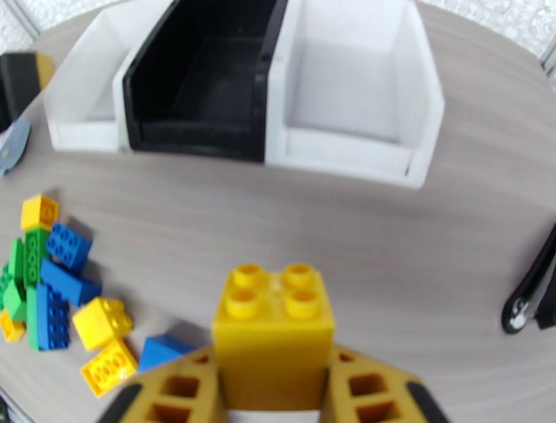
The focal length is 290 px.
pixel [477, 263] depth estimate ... 0.201 m
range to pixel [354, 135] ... 0.240 m
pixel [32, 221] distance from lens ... 0.215 m
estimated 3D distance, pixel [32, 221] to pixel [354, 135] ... 0.331 m
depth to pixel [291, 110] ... 0.232 m
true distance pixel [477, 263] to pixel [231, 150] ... 0.227 m
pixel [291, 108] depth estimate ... 0.231 m
